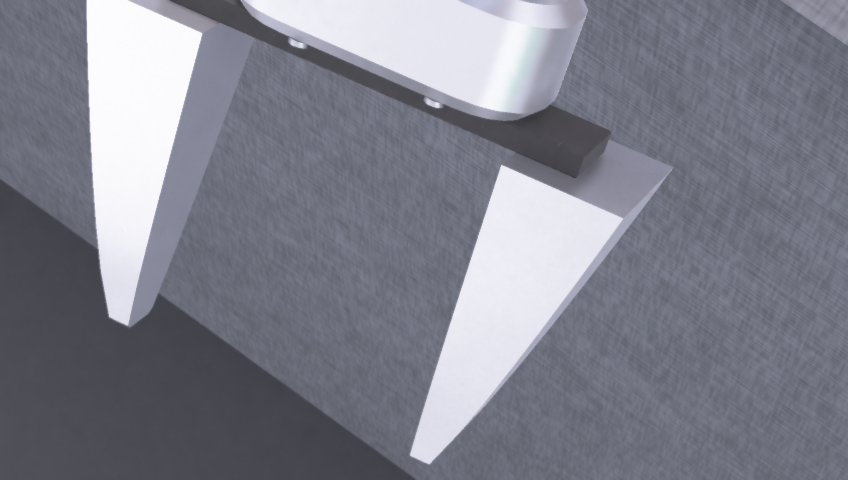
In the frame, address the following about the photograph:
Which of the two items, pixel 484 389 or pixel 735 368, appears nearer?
pixel 484 389

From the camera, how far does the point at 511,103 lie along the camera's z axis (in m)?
0.76

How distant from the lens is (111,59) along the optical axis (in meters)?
0.79

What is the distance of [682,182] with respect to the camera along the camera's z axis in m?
1.00

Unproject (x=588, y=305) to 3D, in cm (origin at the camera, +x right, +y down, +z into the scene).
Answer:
(5.6, 2.2, 117.5)

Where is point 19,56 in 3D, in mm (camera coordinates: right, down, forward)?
(-166, -75, 1419)

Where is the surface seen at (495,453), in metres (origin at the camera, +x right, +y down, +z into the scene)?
(0.030, 0.091, 1.470)

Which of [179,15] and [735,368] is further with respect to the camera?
[735,368]

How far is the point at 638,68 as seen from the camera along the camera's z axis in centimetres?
93.8

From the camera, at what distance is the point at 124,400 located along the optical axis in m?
1.64

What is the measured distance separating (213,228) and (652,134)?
503 mm

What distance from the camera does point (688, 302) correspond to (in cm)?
109.5

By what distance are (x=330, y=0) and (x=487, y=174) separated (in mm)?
359

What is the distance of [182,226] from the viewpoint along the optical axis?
2.716 ft

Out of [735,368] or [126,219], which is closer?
[126,219]

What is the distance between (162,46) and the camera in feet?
2.56

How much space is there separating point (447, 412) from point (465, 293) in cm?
3.2

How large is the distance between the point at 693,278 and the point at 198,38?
32.6cm

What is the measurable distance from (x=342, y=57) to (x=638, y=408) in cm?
49.8

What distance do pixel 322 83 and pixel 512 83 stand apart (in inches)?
15.73

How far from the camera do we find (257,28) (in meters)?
0.78
